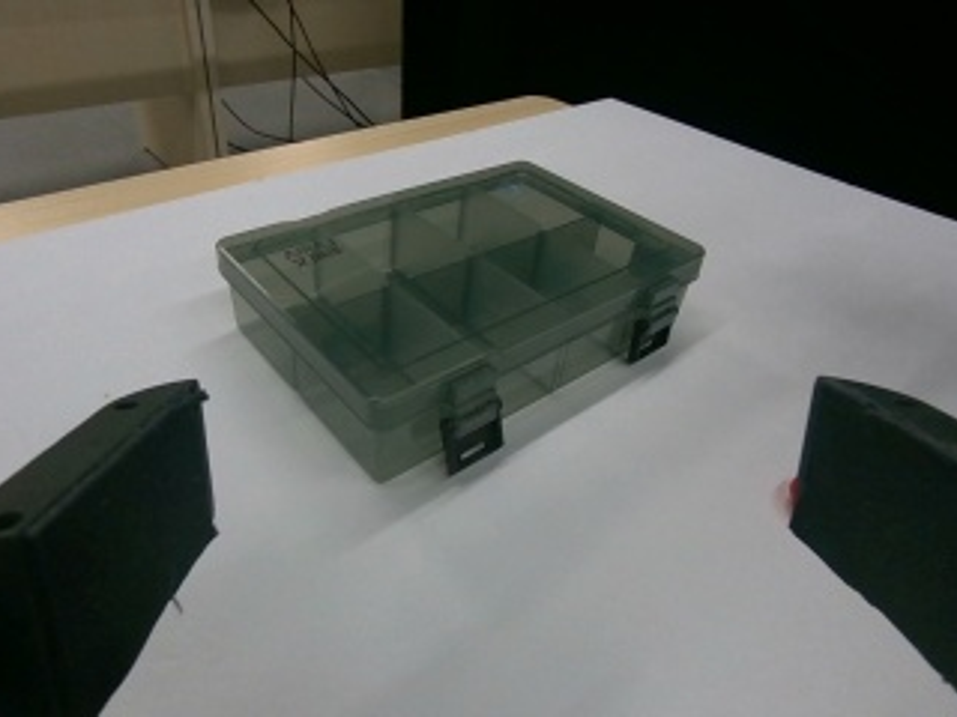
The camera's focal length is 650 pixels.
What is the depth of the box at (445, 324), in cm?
30.8
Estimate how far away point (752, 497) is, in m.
0.260
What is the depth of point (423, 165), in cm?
50.0
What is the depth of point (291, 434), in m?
0.268
